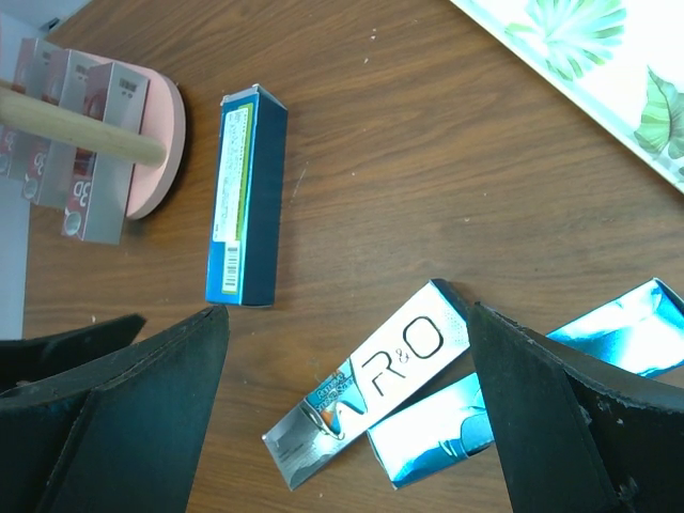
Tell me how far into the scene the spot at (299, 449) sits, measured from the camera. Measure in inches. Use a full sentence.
The spot at (299, 449) lies at roughly 12.2 in from the camera.
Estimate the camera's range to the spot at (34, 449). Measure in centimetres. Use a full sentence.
From where the picture was taken, the spot at (34, 449) is about 6.1 cm away.
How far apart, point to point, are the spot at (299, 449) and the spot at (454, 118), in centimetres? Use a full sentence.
The distance from the spot at (299, 449) to the spot at (454, 118) is 26.9 cm.
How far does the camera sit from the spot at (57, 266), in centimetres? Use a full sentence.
The z-distance from the camera to the spot at (57, 266) is 62.3 cm.
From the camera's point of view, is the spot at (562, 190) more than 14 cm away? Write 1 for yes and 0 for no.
1
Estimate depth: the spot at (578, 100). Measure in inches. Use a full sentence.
Measured from the camera, the spot at (578, 100) is 9.8 in away.
